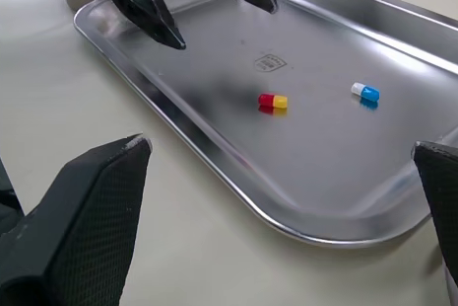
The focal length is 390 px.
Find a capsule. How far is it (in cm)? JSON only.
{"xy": [276, 102], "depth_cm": 23.7}
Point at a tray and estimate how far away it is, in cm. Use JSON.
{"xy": [324, 169], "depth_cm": 20.1}
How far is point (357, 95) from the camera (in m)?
0.249
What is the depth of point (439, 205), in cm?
9.0
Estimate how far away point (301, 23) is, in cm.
32.9
